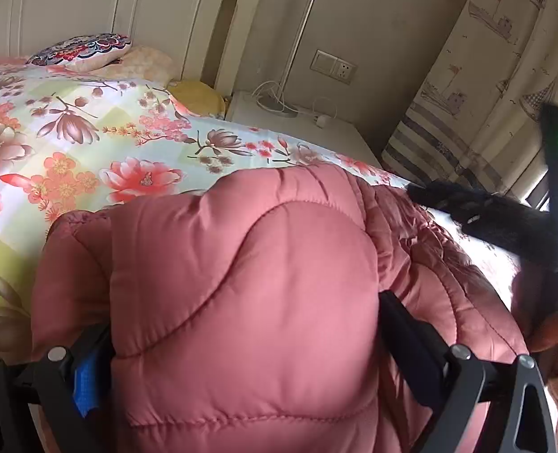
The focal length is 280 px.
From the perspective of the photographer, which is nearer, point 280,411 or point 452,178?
point 280,411

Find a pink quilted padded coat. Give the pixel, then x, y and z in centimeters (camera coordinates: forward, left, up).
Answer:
(251, 291), at (9.0, 0.9, -2.2)

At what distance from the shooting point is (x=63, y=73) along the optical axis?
26.9 cm

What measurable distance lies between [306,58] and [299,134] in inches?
14.28

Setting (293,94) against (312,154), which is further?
(293,94)

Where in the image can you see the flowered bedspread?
[14, 157]

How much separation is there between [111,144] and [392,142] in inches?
36.22

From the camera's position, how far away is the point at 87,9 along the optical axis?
0.621 m

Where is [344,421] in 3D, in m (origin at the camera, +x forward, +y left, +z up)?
(0.084, -0.026, -0.075)

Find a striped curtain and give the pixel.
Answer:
(497, 72)

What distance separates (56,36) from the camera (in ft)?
2.144

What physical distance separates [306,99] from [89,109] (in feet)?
3.076

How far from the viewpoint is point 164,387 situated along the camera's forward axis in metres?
0.071

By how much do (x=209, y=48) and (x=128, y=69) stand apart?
0.341 m

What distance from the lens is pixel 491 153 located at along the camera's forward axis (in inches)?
24.38

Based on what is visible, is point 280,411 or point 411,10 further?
point 411,10

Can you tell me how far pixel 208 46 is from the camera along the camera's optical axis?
83.4 cm

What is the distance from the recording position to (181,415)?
0.069 meters

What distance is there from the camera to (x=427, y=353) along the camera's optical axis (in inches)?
2.85

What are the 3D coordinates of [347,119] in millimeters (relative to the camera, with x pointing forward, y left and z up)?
(1107, -301, 460)
